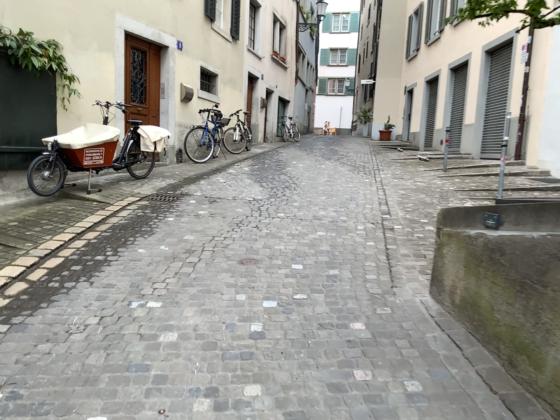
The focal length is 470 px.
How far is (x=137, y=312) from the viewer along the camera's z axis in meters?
2.97

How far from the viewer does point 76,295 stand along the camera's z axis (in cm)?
321

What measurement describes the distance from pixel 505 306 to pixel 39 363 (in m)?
2.44

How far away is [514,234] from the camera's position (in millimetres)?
2379

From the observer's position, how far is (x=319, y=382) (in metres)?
2.29

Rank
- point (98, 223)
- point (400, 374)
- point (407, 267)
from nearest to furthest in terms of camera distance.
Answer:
point (400, 374) < point (407, 267) < point (98, 223)

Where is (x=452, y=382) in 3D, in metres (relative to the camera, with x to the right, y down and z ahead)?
(0.87, 0.85, 2.29)

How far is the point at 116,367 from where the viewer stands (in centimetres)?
239

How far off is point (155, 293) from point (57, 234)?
5.64 ft

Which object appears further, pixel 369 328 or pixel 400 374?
pixel 369 328

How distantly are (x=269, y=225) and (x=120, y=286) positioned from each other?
6.36 ft

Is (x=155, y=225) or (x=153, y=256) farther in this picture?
(x=155, y=225)

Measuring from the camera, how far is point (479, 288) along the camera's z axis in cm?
266

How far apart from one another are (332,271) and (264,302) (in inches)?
29.9

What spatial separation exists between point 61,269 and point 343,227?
2.72 metres

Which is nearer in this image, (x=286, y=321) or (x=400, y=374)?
(x=400, y=374)

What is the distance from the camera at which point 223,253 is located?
13.3 ft

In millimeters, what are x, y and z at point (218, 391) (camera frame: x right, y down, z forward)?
(-269, 862, 2217)

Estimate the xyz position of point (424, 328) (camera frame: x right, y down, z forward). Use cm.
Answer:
(89, 70, 278)

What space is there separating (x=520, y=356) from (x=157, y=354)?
1849 mm

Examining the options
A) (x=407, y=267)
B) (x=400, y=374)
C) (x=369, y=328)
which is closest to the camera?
(x=400, y=374)

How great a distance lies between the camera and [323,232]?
4734mm

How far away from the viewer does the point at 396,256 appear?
13.3ft
